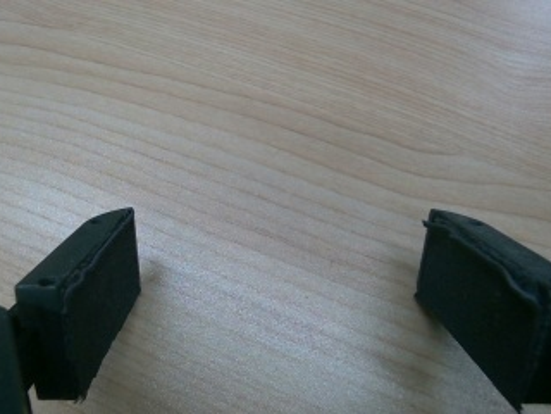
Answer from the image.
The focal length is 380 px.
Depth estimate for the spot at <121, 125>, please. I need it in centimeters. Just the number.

12.7

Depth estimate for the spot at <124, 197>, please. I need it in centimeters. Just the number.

11.4

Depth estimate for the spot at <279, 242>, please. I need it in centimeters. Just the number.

11.1

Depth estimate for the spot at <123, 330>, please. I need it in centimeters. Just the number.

9.6

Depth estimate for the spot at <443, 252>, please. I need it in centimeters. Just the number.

8.1

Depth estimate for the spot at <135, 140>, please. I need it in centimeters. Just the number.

12.5

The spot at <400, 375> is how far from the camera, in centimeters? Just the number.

9.6

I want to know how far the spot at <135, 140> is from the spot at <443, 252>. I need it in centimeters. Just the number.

9.9

